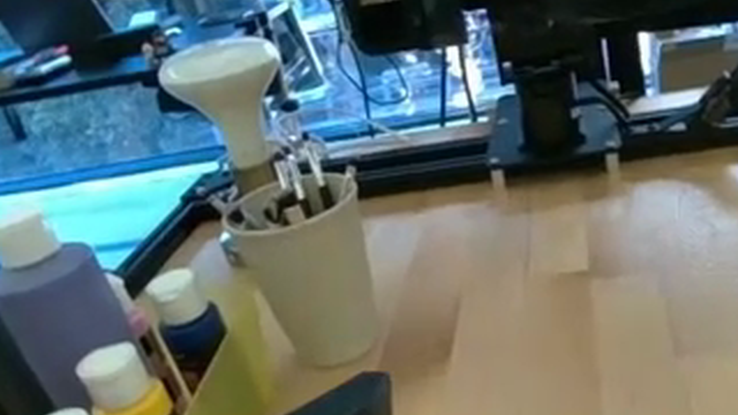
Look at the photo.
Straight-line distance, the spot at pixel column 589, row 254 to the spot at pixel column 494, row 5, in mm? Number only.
227
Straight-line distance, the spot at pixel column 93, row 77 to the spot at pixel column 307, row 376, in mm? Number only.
1722
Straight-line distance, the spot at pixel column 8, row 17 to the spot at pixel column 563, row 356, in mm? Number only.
2410
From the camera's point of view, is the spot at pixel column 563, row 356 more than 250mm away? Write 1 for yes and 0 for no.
1
